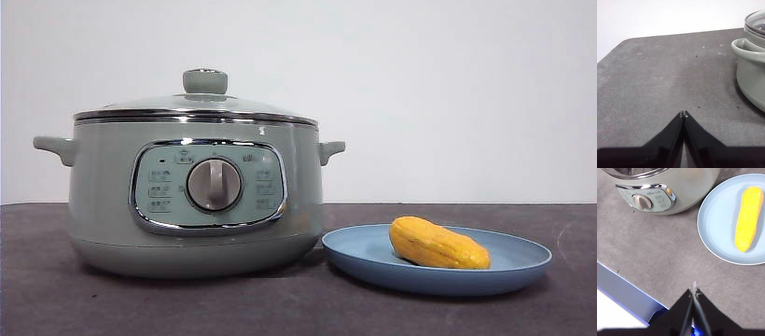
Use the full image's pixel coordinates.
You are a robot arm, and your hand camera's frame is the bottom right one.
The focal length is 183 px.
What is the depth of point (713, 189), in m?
0.398
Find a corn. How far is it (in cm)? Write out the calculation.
Pixel: (748, 217)
Edge pixels: (740, 251), (755, 186)
Apparent size = √((755 - 740)² + (251 - 186)²) = 67 px
True size ≈ 13.1 cm
Distance from the camera = focal length × true size / apparent size = 183 × 13.1 / 67 = 35.8 cm
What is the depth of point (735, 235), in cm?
37.3
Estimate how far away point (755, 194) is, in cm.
35.0
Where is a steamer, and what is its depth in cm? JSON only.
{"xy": [662, 184], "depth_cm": 32.8}
